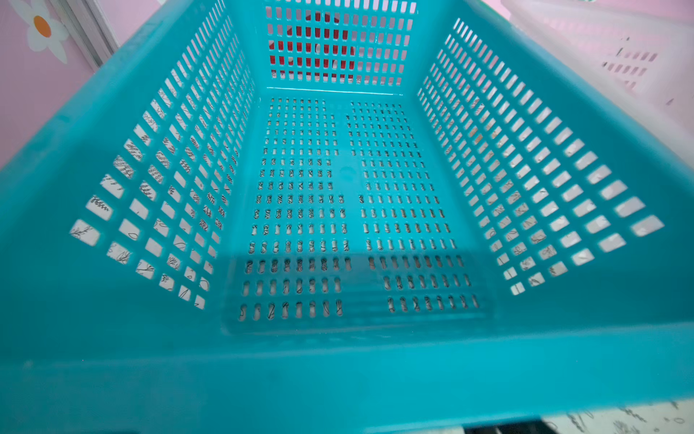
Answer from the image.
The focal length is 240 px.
[request] Teleop check — nudging the hand 500 millimetres forward, would it still be short of the white basket at (605, 47)?
[reply] No
[request] Is the teal basket at (338, 220) still farther away than 300 millimetres along the line the tool tip is pointing?
[reply] No
[request] Report the white basket at (605, 47)'s offset above or below the gripper's aim line in the gripper's frame. [mm] Digits only. Use signs: + is up.
[reply] +136
[request] Tell me whether the white basket at (605, 47) is left or right of the end effector.
[reply] right
[request] Measure the sideways offset of the teal basket at (338, 220) from the jaws. [mm] Digits only. Positive means right.
[reply] +4
